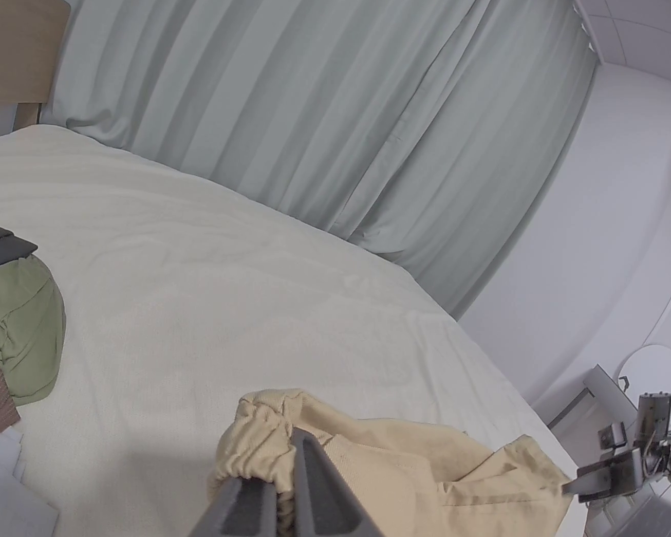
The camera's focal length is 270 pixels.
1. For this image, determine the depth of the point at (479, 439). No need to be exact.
17 inches or so.
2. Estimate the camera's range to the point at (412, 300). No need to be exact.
43 inches from the camera.
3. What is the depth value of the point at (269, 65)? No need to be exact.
It's roughly 35 inches from the lens.
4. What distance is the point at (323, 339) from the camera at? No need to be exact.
I'd say 17 inches.
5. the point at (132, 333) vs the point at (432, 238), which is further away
My answer is the point at (432, 238).
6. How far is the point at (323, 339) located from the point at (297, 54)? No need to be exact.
It comes to 42 inches.
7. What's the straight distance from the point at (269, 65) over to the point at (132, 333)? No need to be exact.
Best guess: 43 inches.
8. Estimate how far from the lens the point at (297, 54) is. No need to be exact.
Close to 35 inches.
